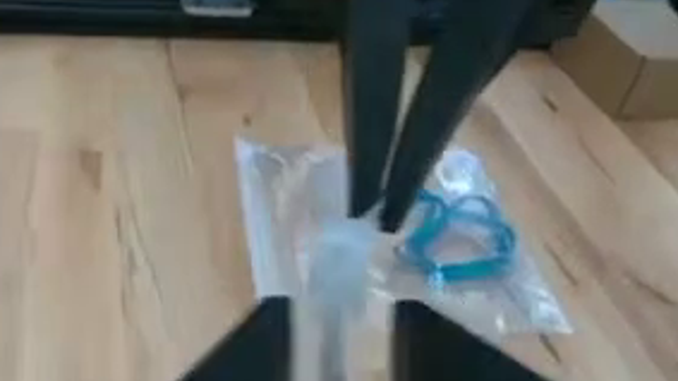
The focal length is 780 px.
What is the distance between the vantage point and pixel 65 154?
43.7cm

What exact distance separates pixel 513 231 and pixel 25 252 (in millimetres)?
266

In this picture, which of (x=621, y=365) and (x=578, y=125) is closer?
(x=621, y=365)

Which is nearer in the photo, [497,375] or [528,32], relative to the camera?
[497,375]

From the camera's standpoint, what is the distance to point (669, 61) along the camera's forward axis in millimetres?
567

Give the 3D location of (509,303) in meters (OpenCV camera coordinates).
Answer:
(0.086, 0.058, 0.403)

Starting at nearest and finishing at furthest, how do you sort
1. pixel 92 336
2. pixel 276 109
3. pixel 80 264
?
pixel 92 336, pixel 80 264, pixel 276 109

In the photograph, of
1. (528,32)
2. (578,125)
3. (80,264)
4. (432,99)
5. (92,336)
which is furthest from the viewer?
(578,125)

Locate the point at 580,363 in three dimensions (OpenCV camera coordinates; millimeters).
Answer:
(114, 82, 377)

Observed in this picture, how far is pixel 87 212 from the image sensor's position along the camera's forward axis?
40.2 centimetres

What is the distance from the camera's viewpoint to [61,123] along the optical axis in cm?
46.3

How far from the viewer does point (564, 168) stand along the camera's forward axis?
517 mm

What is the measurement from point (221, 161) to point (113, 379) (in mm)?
172

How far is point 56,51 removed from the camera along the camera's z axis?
52.9cm

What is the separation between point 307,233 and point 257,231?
0.027m

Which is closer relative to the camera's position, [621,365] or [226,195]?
[621,365]

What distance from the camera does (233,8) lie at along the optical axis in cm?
58.6

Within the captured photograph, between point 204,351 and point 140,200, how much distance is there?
0.367ft

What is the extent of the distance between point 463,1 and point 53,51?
44.3cm

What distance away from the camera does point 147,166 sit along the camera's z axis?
17.41 inches

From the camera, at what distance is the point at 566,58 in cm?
63.8

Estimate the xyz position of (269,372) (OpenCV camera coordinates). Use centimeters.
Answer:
(-0.7, 1.9, 8.0)

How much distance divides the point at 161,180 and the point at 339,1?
0.988 feet
